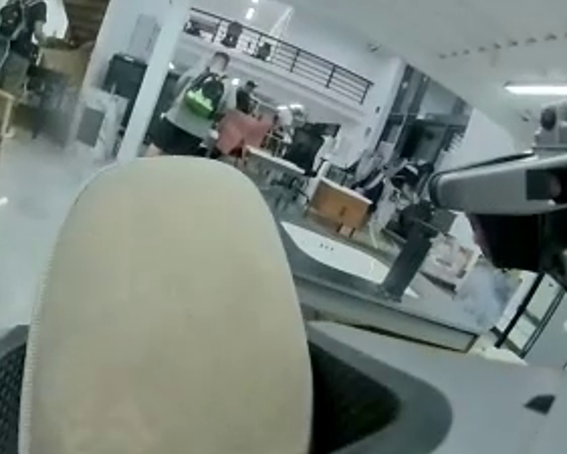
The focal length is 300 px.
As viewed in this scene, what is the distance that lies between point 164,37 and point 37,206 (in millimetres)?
2629

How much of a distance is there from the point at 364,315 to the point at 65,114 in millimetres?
4039

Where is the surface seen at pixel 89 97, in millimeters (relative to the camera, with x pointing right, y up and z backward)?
(-2061, 1433, -2695)

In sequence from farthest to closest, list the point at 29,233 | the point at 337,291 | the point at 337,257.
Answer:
1. the point at 29,233
2. the point at 337,257
3. the point at 337,291

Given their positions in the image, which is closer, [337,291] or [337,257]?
[337,291]

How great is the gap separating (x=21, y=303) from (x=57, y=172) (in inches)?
70.59

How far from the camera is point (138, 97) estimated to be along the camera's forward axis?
3163mm

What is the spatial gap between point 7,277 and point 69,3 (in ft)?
17.107

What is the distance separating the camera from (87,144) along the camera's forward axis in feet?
9.383

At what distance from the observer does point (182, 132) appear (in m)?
2.866

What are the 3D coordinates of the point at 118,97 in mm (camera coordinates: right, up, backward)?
(-1783, 1460, -2872)

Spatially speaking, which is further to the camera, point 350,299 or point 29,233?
point 29,233

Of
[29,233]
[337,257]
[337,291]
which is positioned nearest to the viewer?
[337,291]

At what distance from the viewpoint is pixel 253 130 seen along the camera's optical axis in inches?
154.00

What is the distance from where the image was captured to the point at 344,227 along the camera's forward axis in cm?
423.5

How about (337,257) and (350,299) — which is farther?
(337,257)

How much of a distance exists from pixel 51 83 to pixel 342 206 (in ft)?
13.336

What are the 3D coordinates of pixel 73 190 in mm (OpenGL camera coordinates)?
(-1679, 263, -2075)

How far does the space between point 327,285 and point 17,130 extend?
12.774 feet

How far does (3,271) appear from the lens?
98.4cm

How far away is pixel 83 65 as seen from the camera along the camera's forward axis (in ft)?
9.969

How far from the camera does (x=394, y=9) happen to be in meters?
3.180

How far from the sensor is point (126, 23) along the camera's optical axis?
339.4 centimetres
